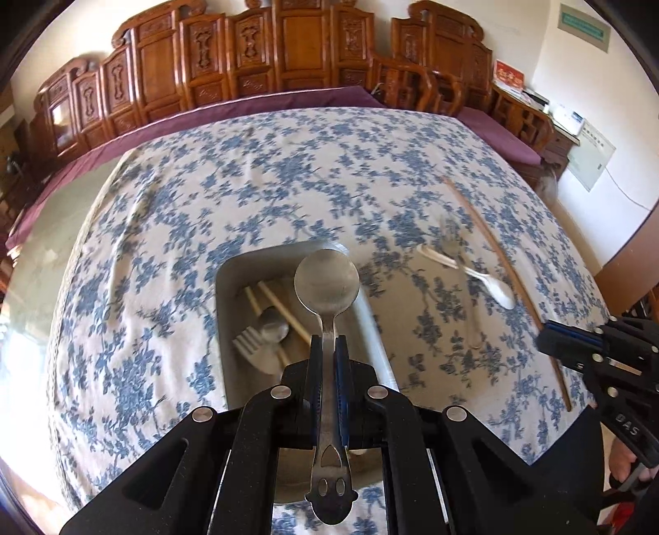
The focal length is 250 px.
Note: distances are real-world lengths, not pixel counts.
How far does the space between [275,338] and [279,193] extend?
21.7 centimetres

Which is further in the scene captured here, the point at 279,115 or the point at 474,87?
the point at 474,87

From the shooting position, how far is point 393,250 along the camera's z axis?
30.4 centimetres

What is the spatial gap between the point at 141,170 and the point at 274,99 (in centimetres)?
73.2

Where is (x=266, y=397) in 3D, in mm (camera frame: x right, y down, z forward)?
(-21, 40, 78)

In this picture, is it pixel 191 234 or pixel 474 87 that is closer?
pixel 191 234

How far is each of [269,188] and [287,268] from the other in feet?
0.545

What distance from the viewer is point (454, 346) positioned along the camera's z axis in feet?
0.788

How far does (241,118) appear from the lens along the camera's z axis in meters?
0.510

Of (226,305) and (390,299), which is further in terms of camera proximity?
(390,299)

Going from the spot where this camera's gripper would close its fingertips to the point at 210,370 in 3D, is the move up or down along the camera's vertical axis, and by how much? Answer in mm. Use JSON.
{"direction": "down", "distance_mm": 52}

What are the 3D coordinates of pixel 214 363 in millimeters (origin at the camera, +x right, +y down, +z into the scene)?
(-111, 80, 219)

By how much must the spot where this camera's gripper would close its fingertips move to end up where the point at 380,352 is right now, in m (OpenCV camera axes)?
(0.039, 0.020, 0.054)

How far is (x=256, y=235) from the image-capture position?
305 mm

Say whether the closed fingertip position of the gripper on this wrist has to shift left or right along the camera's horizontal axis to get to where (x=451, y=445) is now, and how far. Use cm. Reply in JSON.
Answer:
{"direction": "right", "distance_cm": 3.4}

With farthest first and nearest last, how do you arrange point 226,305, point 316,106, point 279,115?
point 316,106 → point 279,115 → point 226,305

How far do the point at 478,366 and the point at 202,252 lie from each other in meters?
0.351

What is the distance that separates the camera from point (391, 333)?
9.70 inches

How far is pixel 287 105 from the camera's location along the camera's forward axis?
0.818 meters

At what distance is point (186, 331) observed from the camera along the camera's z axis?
0.233 metres

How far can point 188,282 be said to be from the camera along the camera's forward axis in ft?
0.867

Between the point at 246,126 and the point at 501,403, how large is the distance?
67.8 cm

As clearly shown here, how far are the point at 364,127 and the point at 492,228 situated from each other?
354 mm

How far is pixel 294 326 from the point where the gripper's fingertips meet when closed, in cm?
10.7

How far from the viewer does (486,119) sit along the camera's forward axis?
0.966m

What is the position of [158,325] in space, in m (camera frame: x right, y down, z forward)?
(-0.189, 0.050, 0.232)

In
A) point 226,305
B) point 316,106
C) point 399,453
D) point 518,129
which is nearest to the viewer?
point 399,453
